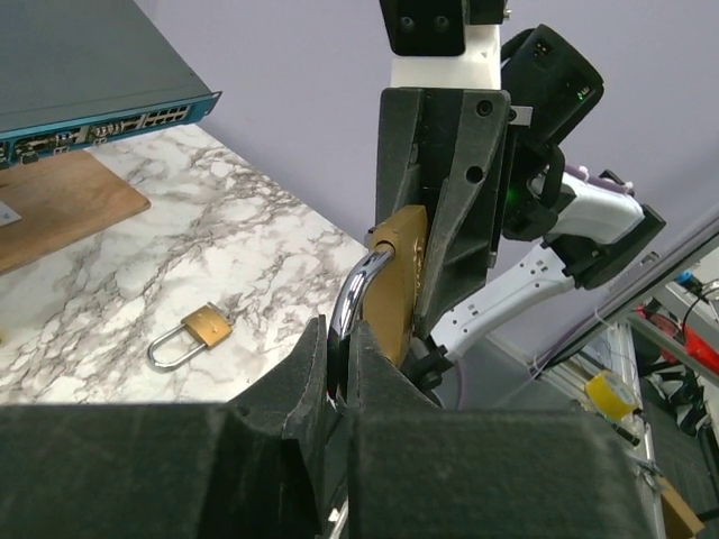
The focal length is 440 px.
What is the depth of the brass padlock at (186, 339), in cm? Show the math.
Physical size ≈ 11.4 cm
Edges: (150, 362), (223, 316)
Size in the image = sqrt((223 - 150)^2 + (362 - 316)^2) = 86 px
Depth = focal length * physical size / size in the image = 440 * 11.4 / 86 = 58.3 cm
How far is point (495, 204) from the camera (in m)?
0.23
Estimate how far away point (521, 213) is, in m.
0.34
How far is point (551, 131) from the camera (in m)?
0.30
